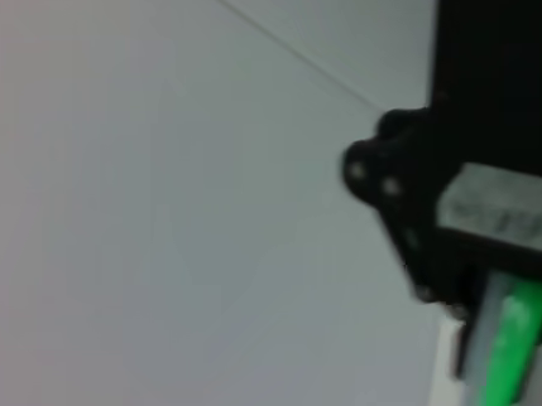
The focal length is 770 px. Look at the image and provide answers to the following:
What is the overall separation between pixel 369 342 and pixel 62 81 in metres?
0.22

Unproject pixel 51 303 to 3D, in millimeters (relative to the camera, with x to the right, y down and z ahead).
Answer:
(-99, 45, 350)

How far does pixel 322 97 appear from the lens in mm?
478

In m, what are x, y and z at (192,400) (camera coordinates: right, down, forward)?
(-0.037, 0.094, 0.368)

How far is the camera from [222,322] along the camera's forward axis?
389 millimetres

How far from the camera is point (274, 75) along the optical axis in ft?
1.53

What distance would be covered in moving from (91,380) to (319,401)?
0.12 m

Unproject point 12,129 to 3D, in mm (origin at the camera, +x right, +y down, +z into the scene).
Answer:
(-124, -36, 371)

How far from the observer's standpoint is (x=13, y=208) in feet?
1.17

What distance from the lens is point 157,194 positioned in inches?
15.58

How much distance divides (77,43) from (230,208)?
11.9cm

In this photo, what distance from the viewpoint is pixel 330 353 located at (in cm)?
41.5

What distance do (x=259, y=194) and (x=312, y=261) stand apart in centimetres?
4.8

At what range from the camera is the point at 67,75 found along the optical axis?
0.40m

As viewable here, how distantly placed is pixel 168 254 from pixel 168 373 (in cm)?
5.9

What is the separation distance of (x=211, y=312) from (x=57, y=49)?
15.7 centimetres

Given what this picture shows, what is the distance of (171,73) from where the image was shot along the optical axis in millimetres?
428

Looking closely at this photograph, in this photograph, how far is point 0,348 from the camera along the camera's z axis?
0.33 metres
